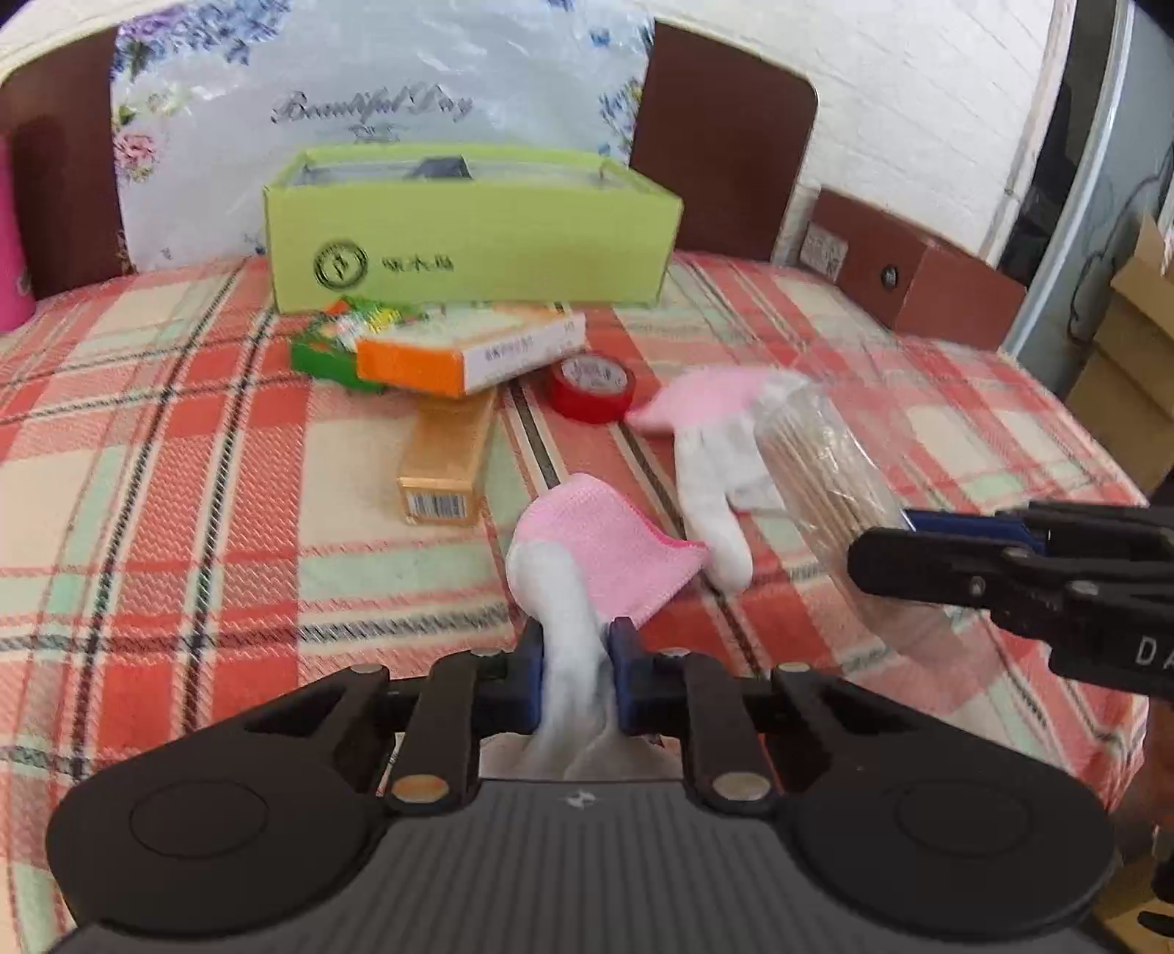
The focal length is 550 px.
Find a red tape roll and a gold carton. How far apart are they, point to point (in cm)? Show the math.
Red tape roll: pixel (593, 386), depth ≈ 27.9 cm
Gold carton: pixel (445, 470), depth ≈ 20.9 cm
Difference across the image ≈ 7.6 cm
Depth difference = 27.9 − 20.9 = 7.0 cm
Distance = √(difference across the image² + depth difference²) = √(7.6² + 7.0²) = 10.3 cm
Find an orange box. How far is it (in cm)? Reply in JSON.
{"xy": [470, 353], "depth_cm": 22.0}
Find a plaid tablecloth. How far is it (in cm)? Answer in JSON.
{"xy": [184, 478], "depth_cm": 20.8}
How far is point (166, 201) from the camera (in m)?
0.323
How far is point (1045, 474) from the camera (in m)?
0.391
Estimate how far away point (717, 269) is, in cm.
49.3
